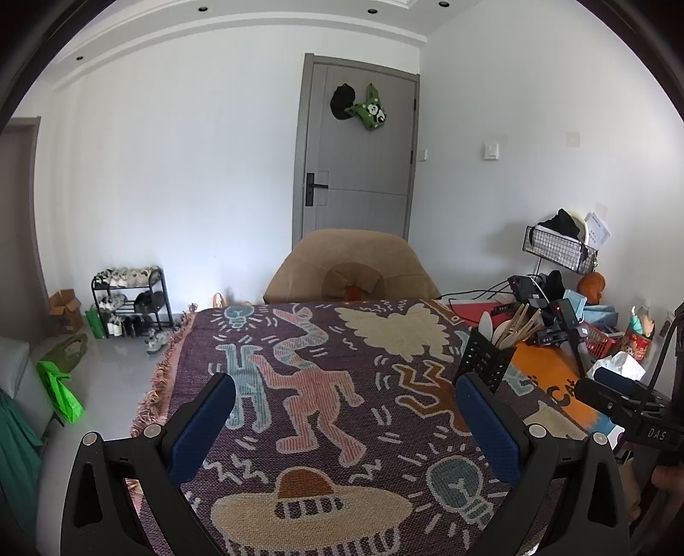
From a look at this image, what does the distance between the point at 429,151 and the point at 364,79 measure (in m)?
0.725

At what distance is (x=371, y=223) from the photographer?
1.904 metres

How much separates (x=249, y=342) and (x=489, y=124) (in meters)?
1.419

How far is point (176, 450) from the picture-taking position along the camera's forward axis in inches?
2.40

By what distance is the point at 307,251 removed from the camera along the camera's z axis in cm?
87.2

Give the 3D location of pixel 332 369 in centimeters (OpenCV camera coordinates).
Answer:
(-2.1, 13.0, 46.7)

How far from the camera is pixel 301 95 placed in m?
1.375

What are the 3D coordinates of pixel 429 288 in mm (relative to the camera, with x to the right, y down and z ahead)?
(287, -29, 851)

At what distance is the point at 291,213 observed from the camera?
1732 millimetres

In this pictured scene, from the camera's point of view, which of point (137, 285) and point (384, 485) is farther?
point (137, 285)

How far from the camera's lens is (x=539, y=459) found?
0.050 meters

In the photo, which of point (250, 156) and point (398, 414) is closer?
point (398, 414)

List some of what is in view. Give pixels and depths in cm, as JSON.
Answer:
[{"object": "holder", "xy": [484, 363], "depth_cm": 35.7}]

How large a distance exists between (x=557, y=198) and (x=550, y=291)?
0.398m

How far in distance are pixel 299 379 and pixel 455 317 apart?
46.0cm

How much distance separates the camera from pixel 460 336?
0.594m

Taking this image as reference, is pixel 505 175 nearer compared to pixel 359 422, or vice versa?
pixel 359 422

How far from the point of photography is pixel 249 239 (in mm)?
1733
